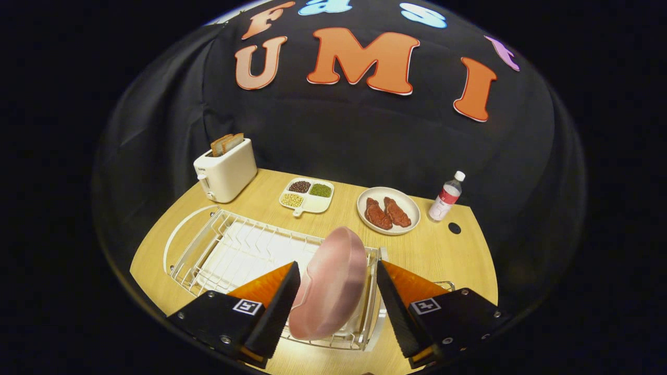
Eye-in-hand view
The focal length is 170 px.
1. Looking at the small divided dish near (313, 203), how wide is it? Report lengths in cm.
Around 14.3 cm across.
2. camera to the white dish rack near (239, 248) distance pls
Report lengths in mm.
Looks like 314 mm.
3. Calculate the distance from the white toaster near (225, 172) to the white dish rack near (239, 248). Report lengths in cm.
About 22.7 cm apart.
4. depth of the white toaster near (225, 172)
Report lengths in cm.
Around 37.9 cm.
